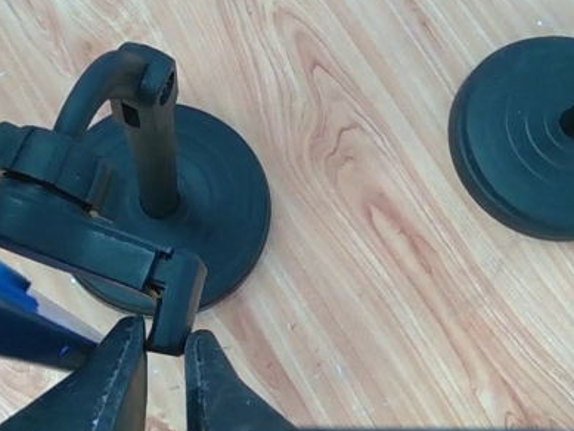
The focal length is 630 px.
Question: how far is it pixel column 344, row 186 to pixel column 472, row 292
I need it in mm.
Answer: ~86 mm

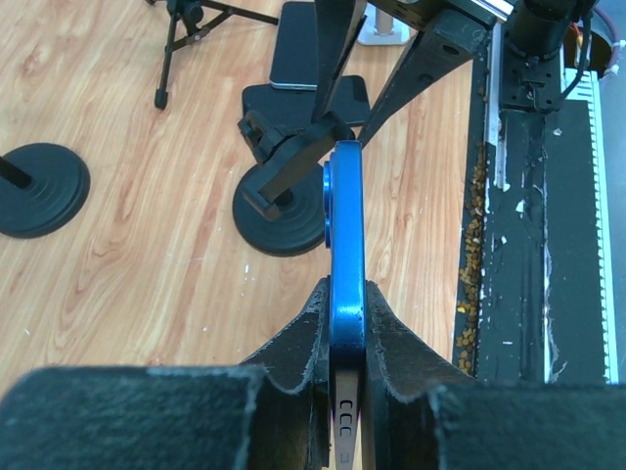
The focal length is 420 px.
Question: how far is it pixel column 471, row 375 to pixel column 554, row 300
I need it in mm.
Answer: ~109 mm

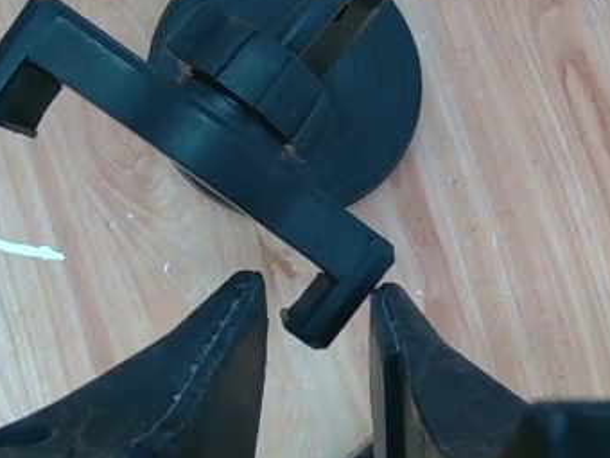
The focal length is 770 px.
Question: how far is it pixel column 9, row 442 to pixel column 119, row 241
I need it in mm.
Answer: ~245 mm

